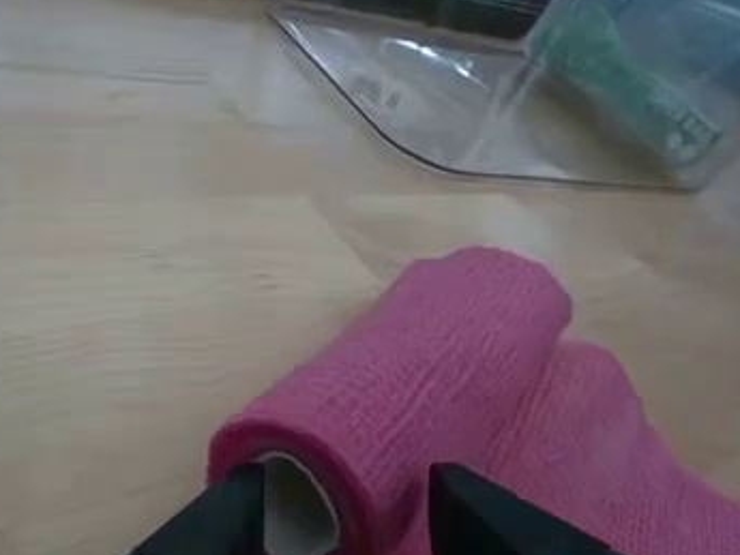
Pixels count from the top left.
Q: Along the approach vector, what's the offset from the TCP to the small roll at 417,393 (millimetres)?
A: 22 mm
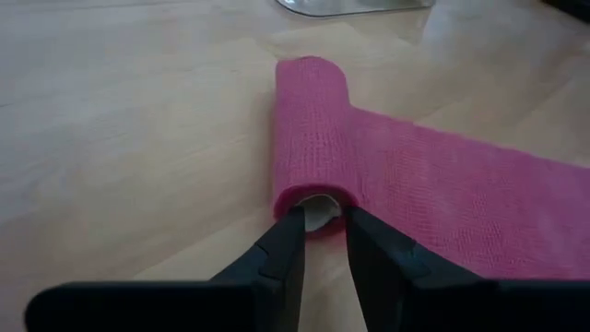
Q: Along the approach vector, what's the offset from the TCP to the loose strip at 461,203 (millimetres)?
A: 54 mm
